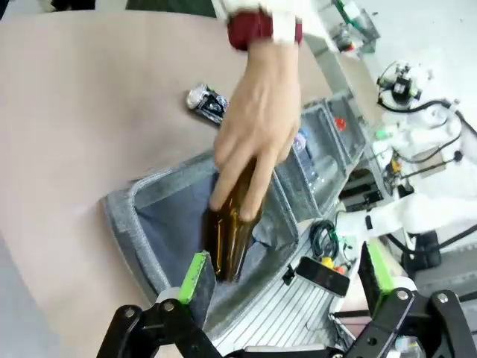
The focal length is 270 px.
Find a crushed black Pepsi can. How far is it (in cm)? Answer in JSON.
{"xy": [204, 101], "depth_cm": 46.2}
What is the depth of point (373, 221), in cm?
93.9
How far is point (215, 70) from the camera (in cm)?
57.1
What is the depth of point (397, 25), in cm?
259.3
